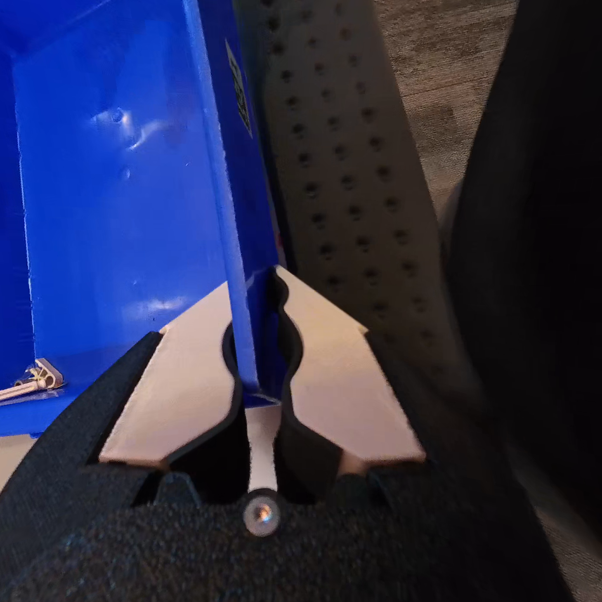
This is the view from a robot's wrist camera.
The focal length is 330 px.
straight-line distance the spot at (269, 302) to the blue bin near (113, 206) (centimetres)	15
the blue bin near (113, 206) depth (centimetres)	21
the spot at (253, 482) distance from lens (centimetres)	21
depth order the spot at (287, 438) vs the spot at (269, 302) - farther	spot at (269, 302)
